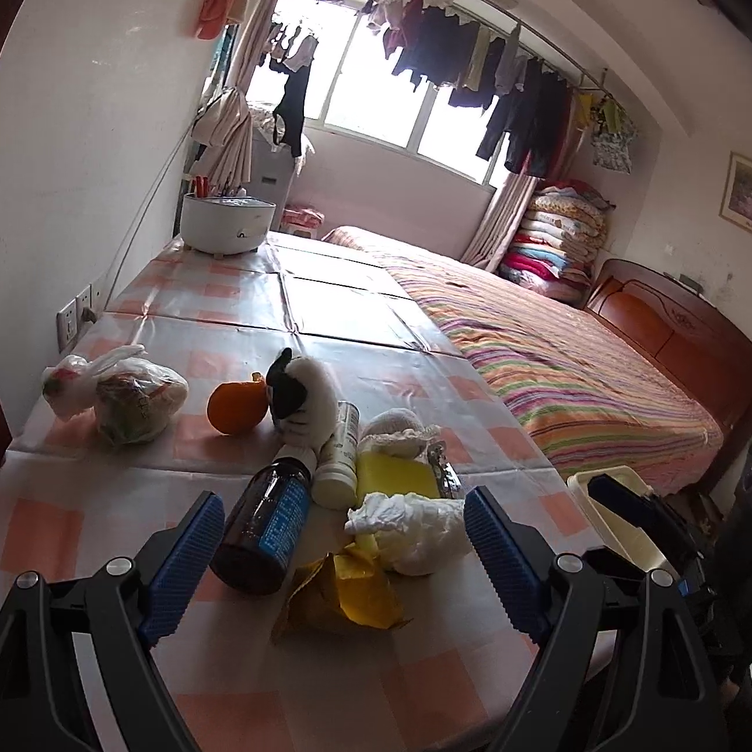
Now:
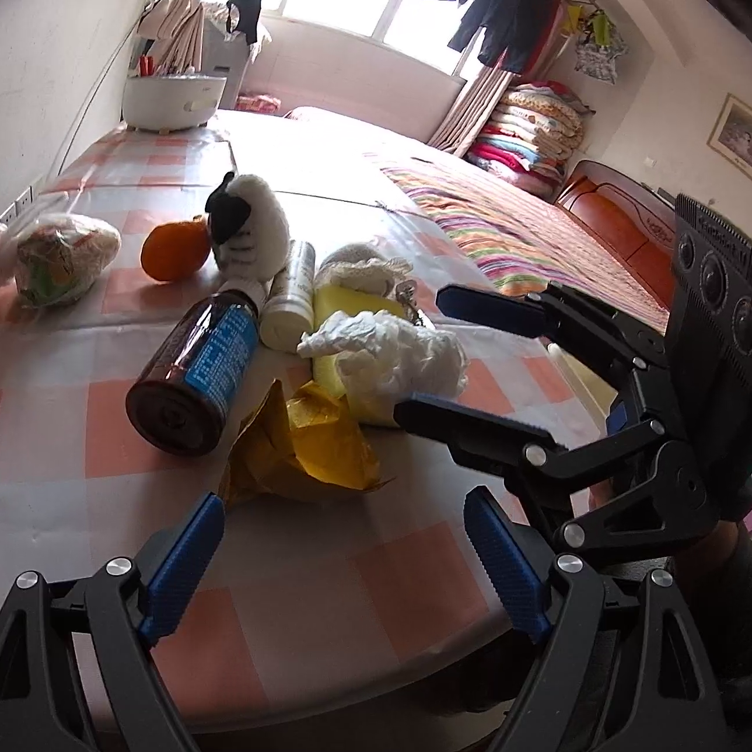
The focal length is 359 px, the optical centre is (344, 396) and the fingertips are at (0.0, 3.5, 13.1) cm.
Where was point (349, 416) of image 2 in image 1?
[381, 572]
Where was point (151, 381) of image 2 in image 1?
[230, 544]
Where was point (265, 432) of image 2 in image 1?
[319, 588]
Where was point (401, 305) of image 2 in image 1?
[430, 466]
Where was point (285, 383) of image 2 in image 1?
[333, 543]
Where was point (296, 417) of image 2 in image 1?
[340, 571]
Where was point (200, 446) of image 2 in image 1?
[264, 589]
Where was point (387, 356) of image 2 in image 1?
[413, 533]
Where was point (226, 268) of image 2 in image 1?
[283, 434]
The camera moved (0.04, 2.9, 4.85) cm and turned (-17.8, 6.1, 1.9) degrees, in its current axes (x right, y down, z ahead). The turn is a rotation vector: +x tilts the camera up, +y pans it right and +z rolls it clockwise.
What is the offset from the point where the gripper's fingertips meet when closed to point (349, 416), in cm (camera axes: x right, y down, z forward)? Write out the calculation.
Match in image 1: (381, 572)
Lens distortion: too large to triangulate
Depth ≈ 15.3 cm
Right of the camera = (x - centre x) × depth / focal length = (349 - 344) × 15.3 / 359 = 0.2 cm
Down from the camera = (y - centre y) × depth / focal length = (416 - 396) × 15.3 / 359 = 0.9 cm
Offset = (right, down, depth) - fingertips = (0.2, 0.9, 15.3) - (0.0, 3.5, 13.1) = (0.2, -2.6, 2.2) cm
Between the fingers? no
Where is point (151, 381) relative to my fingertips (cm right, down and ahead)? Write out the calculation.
Match in image 1: (230, 544)
Lens distortion: too large to triangulate
Depth ≈ 12.0 cm
Right of the camera ≈ -7.2 cm
Down from the camera ≈ -0.5 cm
Offset = (right, down, depth) - fingertips = (-7.2, -0.5, 12.0) - (0.0, 3.5, 13.1) = (-7.2, -4.0, -1.1) cm
Between the fingers? no
